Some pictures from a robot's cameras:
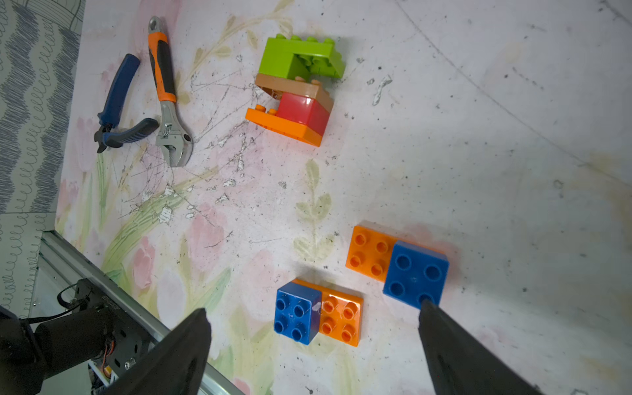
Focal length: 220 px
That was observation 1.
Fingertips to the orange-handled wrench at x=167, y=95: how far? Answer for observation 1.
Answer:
30.9 cm.
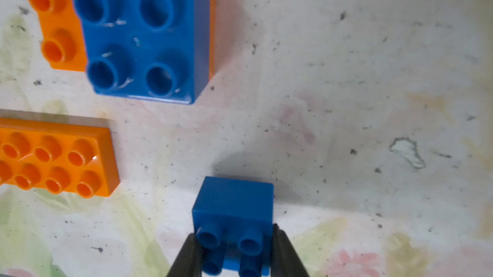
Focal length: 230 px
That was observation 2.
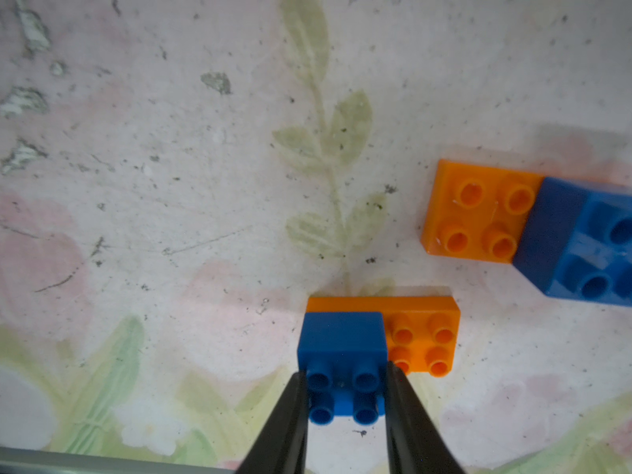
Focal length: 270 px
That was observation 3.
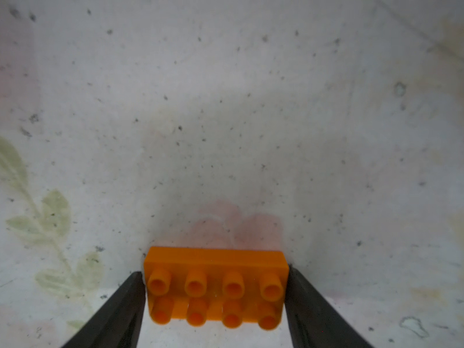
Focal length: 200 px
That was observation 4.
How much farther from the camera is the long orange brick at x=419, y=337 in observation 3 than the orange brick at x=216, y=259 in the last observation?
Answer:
2.2 cm.
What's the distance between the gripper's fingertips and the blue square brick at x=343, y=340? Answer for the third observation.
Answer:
1.5 cm.
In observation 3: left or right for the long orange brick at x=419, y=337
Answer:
Right.
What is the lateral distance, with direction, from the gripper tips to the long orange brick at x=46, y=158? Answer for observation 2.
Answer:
Left 8.7 cm.
